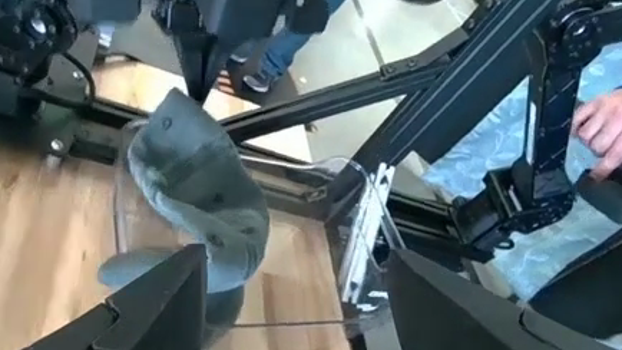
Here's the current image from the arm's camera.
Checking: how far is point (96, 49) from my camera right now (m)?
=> It's about 0.538 metres away.
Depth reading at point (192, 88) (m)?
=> I'd say 0.373 metres.
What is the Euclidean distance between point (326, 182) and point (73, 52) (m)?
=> ~0.324 metres
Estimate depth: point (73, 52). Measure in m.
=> Around 0.502 metres.
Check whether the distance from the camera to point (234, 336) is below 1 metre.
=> Yes
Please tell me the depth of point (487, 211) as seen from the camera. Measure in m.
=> 0.656 metres or so.
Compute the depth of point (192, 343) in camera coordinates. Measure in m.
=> The camera is 0.089 metres from point (192, 343).
